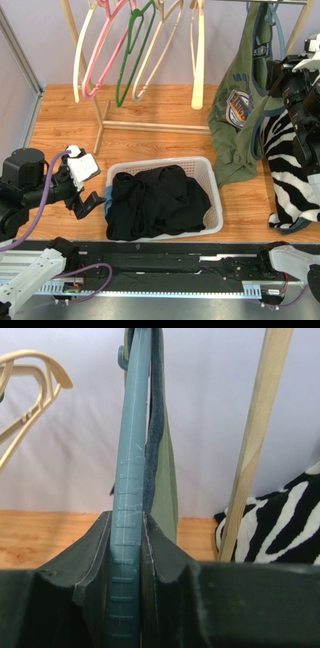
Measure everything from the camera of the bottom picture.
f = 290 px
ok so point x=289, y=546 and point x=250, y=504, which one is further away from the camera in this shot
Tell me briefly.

Depth comparison of point x=289, y=546 and point x=250, y=504: the farther is point x=250, y=504.

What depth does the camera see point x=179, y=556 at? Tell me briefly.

From where the picture was taken, point x=179, y=556 is about 89 mm away.

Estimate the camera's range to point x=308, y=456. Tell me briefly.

Point x=308, y=456 lies at roughly 627 mm from the camera.

